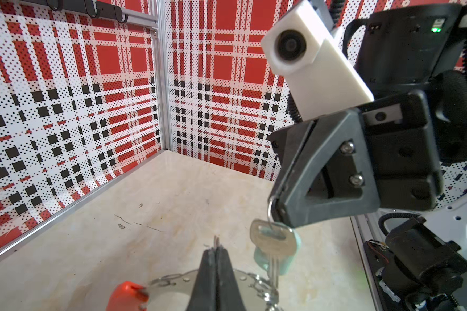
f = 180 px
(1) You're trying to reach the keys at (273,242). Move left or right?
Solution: right
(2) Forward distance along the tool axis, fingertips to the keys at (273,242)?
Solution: 0.8 centimetres
